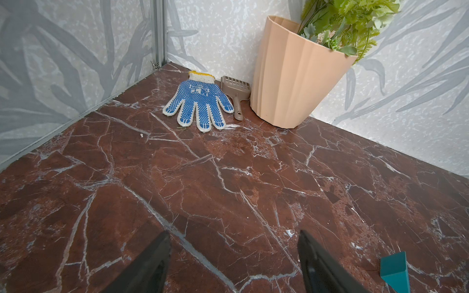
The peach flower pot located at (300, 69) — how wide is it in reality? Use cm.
My estimate is 16.7 cm.
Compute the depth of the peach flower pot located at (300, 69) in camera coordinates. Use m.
About 0.303 m from the camera.
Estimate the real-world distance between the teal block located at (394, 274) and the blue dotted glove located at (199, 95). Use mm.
Around 449 mm, point to point.
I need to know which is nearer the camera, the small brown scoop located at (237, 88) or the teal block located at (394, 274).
the teal block
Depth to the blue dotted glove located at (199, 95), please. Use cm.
I'd estimate 40.4 cm.
